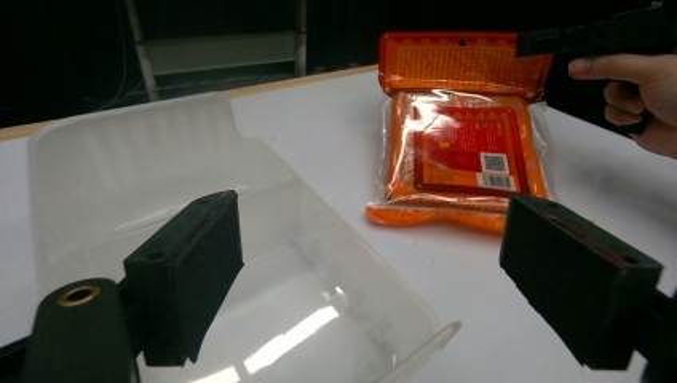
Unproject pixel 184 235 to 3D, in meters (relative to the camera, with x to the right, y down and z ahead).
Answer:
(-0.030, 0.008, 0.067)

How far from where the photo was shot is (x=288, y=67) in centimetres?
190.6

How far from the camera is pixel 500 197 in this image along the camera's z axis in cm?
30.8

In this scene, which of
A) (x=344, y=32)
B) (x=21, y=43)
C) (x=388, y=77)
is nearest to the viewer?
(x=388, y=77)

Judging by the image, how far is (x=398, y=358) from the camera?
20.3 centimetres

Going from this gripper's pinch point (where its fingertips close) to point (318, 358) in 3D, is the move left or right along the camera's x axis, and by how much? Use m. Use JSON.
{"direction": "left", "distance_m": 0.022}

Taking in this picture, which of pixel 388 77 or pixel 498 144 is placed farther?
pixel 388 77

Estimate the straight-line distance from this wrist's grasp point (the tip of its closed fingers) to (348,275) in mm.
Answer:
128

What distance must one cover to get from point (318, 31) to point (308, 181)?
1.755 meters

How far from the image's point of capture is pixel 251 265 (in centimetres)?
25.4

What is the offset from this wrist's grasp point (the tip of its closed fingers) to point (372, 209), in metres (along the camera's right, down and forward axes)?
(0.019, 0.008, 0.183)

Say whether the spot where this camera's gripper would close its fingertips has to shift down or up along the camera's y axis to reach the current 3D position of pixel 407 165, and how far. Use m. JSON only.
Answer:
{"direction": "up", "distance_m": 0.033}

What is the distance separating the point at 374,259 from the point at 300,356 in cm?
7.3

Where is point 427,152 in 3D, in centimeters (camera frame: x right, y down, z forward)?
(8.8, -3.9, 34.7)

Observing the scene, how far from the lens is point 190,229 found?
7.0 centimetres

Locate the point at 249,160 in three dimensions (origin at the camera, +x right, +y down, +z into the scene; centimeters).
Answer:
(-7.5, -2.6, 29.2)

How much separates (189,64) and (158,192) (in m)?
1.533

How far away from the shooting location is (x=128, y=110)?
0.769 ft

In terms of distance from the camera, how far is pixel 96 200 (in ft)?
0.798

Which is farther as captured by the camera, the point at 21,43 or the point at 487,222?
the point at 21,43

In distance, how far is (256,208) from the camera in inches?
9.11

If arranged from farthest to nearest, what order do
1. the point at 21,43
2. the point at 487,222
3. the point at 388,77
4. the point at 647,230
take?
the point at 21,43 → the point at 388,77 → the point at 647,230 → the point at 487,222

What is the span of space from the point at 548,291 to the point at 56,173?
250mm

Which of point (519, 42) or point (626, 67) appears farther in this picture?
point (519, 42)

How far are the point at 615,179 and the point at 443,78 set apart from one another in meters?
0.227

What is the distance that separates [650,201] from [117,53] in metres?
1.771

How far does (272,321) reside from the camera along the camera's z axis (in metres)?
0.221
